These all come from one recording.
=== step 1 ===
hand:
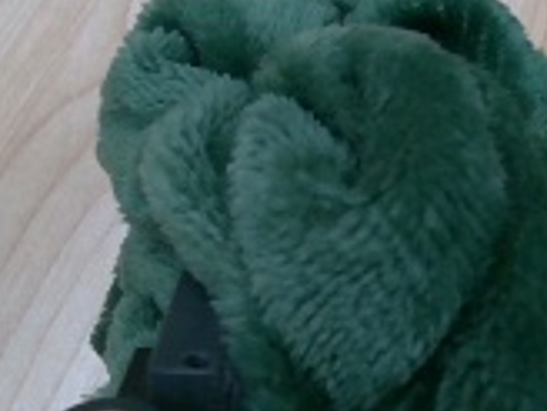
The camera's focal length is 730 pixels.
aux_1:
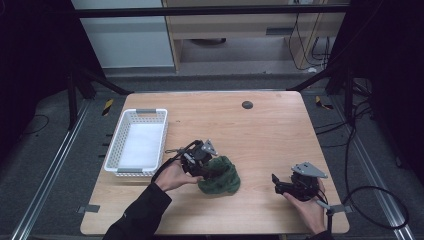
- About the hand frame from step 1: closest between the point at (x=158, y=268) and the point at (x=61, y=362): point at (x=158, y=268)
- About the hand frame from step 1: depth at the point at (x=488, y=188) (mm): 76
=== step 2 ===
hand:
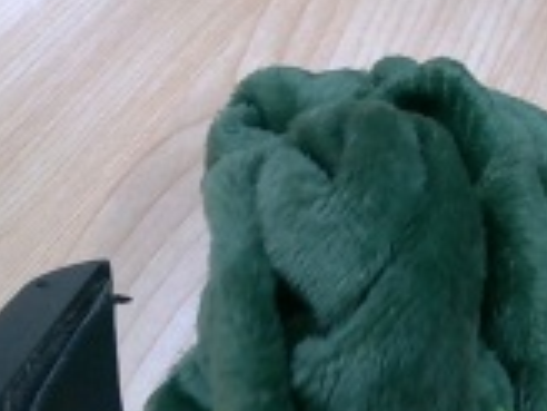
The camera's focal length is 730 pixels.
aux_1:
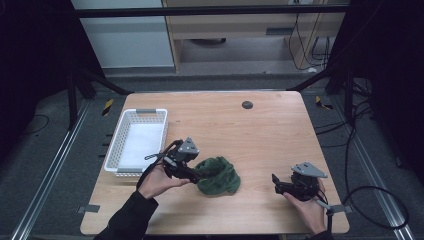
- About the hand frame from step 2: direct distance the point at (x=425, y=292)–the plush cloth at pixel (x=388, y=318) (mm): 7
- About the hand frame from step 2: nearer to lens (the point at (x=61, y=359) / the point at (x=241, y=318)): point at (x=61, y=359)
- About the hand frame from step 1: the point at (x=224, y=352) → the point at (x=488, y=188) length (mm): 33
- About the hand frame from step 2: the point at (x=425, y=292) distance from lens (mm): 115
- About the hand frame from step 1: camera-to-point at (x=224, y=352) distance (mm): 78
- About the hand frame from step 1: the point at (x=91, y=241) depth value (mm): 185
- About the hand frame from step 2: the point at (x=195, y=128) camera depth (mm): 246
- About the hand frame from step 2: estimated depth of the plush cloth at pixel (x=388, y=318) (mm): 113
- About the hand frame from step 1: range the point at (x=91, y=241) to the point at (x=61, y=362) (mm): 31
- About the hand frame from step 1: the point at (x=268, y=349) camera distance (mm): 76
